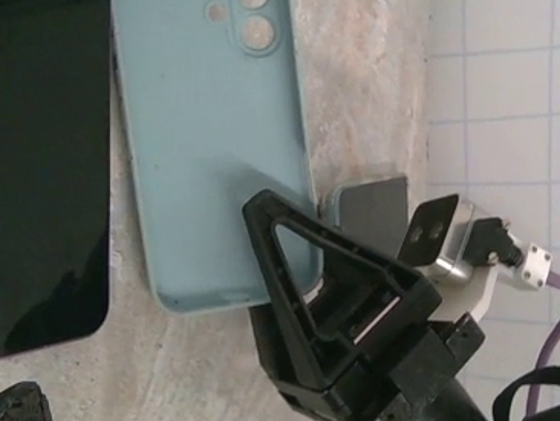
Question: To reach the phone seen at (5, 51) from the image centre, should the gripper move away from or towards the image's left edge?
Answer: towards

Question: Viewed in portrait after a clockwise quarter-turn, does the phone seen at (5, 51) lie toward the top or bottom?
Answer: top

